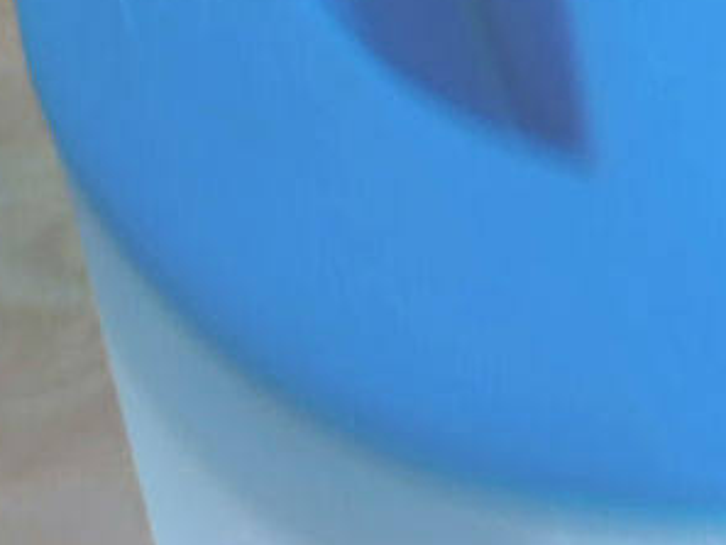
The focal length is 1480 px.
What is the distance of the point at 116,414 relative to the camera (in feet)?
1.246

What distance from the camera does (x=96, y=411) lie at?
14.95 inches

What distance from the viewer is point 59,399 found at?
0.380 metres

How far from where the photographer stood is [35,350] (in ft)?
1.270

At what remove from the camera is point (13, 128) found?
421 millimetres

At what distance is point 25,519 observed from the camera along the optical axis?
1.193 feet
